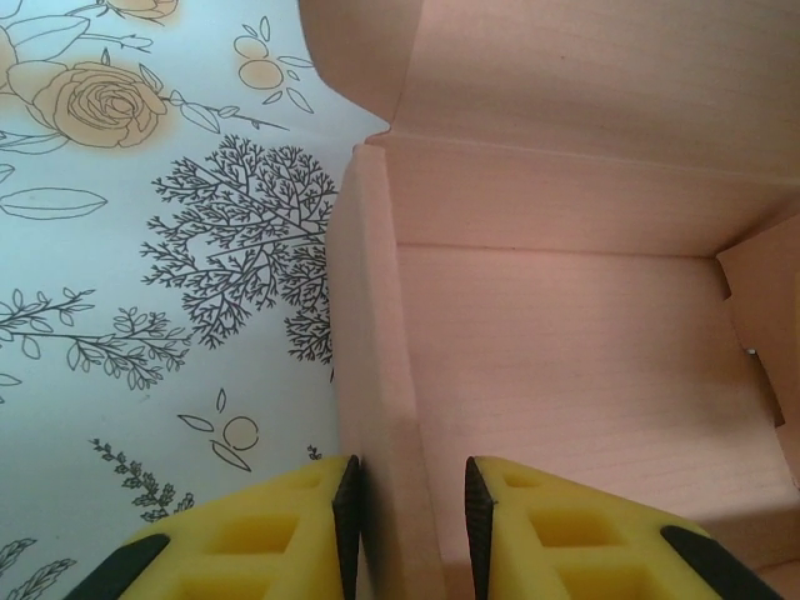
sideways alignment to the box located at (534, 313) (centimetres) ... right 3.6
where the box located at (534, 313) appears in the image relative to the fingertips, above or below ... above
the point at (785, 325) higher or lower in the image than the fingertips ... higher
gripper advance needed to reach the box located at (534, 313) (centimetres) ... 5.6
